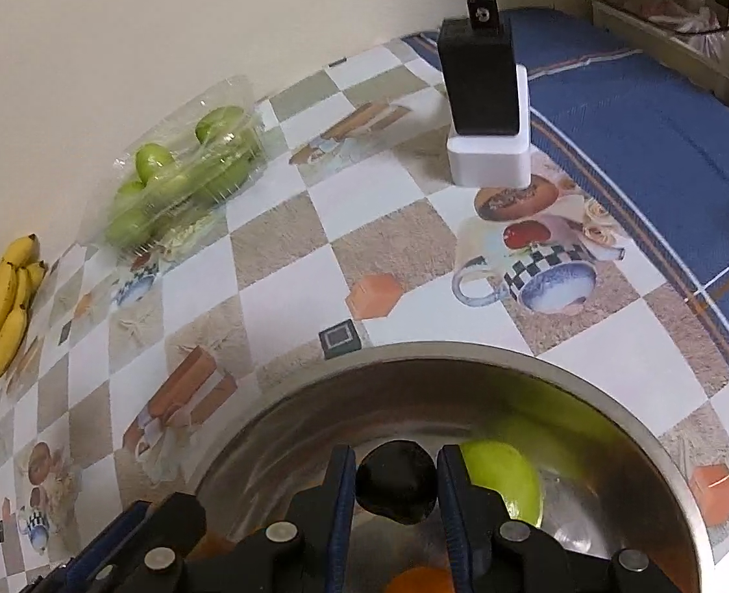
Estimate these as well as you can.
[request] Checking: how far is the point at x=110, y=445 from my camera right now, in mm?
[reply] 225
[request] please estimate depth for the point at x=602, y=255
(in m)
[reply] 0.181
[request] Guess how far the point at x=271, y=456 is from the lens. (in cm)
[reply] 16.7
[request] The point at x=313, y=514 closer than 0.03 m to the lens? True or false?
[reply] false
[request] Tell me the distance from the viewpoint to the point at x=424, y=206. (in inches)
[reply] 9.2
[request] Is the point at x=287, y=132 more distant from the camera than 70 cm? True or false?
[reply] false
